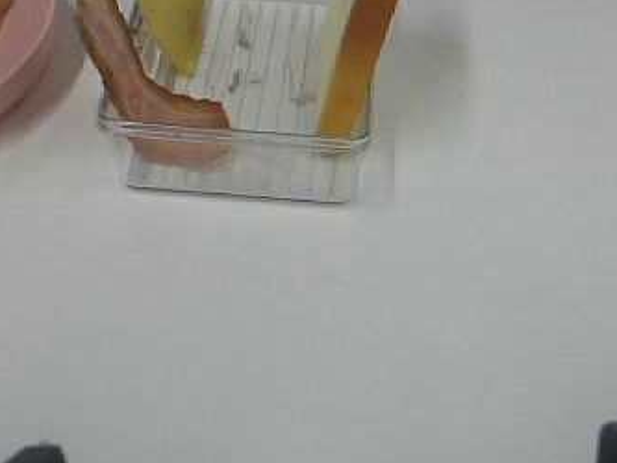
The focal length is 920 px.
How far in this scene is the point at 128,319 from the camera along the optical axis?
0.427 m

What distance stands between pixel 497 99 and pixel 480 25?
0.069 meters

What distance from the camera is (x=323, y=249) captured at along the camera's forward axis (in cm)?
45.8

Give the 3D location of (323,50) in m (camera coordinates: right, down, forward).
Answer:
(0.008, -0.102, 0.526)

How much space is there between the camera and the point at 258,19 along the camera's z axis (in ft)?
1.898

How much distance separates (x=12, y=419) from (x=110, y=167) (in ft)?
0.499

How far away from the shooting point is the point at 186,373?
1.342 ft

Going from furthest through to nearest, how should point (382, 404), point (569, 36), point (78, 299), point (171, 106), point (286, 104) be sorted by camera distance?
point (569, 36) → point (286, 104) → point (171, 106) → point (78, 299) → point (382, 404)

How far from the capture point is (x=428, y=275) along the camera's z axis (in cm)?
44.9

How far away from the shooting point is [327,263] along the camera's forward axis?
0.452 metres

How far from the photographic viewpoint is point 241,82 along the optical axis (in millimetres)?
539

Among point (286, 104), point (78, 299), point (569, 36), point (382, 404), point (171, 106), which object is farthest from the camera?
point (569, 36)

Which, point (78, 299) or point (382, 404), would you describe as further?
point (78, 299)

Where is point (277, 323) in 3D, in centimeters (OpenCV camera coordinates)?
(-1.5, 4.3, 42.8)

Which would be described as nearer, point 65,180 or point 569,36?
point 65,180

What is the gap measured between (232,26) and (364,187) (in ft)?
0.504

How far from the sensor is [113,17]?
0.451 meters

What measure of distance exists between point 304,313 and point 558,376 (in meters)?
0.118

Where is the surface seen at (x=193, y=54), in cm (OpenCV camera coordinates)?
(-6.7, -10.4, 54.8)

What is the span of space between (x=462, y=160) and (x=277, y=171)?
10.6 centimetres

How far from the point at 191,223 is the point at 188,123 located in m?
0.052

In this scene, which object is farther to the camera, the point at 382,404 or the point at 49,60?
the point at 49,60

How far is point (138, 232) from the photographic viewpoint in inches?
18.20
